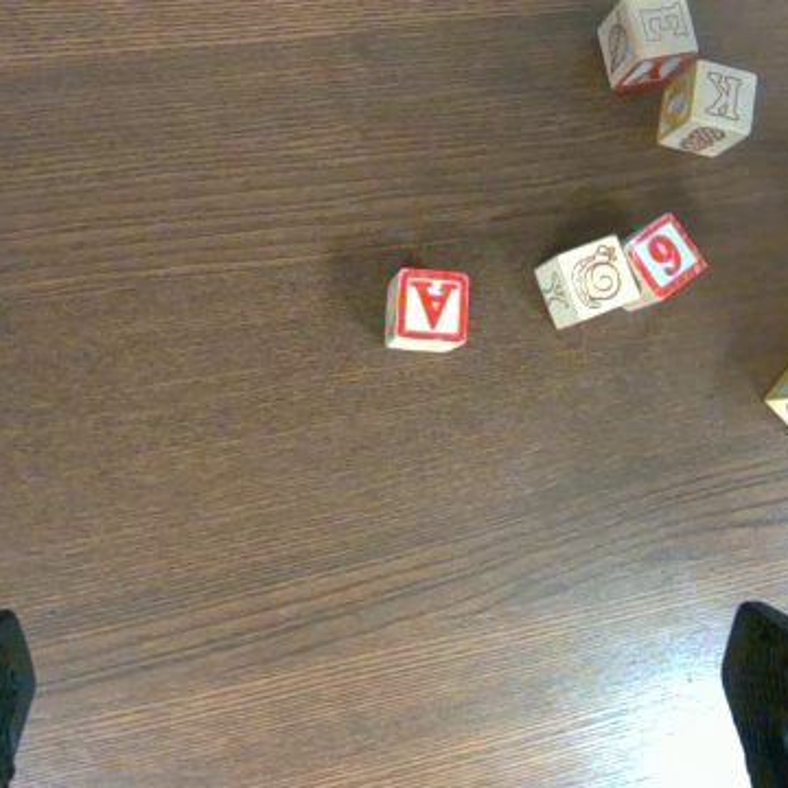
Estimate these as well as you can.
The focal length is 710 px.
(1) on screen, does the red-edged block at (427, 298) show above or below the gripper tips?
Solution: In the picture, the red-edged block at (427, 298) is above the gripper tips.
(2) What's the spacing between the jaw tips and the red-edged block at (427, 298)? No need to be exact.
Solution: 8 in, roughly.
